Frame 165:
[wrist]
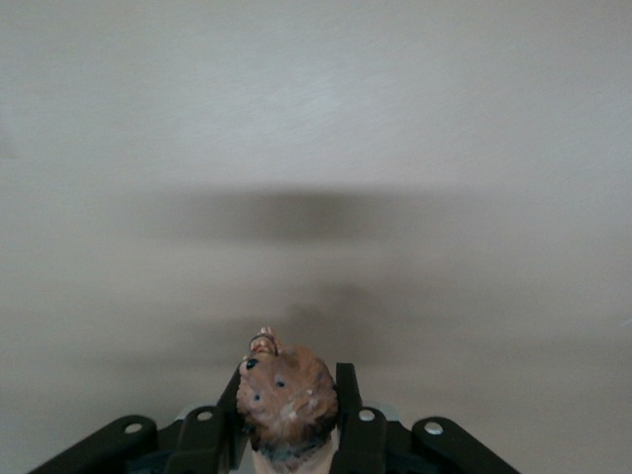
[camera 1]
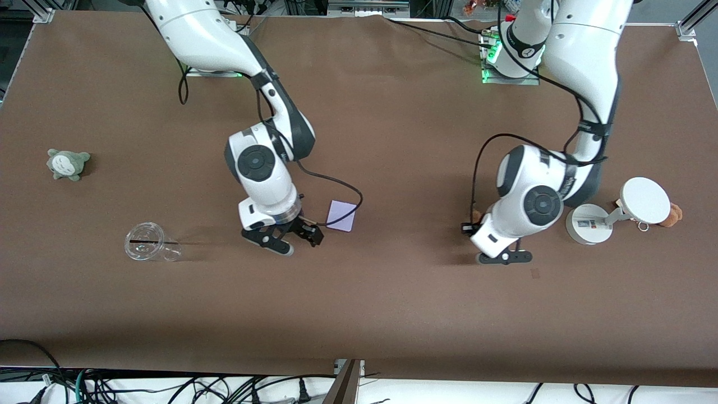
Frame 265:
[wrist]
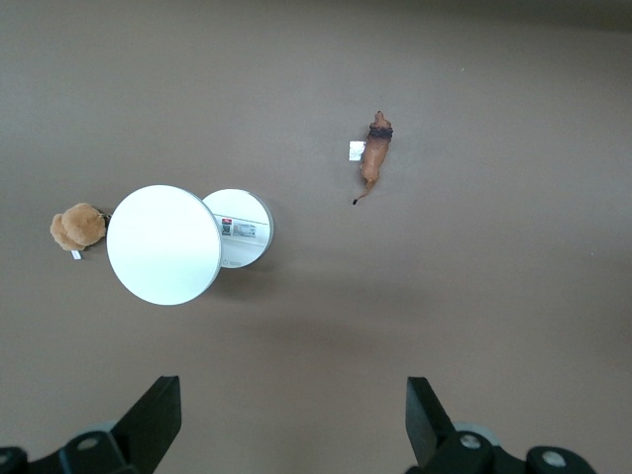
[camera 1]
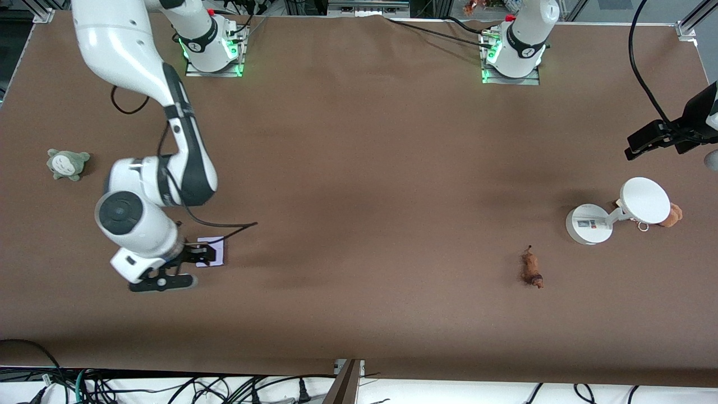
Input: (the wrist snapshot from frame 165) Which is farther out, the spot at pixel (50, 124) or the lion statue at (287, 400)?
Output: The spot at pixel (50, 124).
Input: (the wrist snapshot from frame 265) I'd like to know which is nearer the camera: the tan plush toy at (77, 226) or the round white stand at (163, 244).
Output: The round white stand.
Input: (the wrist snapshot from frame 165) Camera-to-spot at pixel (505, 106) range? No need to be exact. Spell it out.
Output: Twenty-one centimetres.
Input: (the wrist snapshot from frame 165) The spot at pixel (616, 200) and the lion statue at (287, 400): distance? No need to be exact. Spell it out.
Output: Twenty-two centimetres.
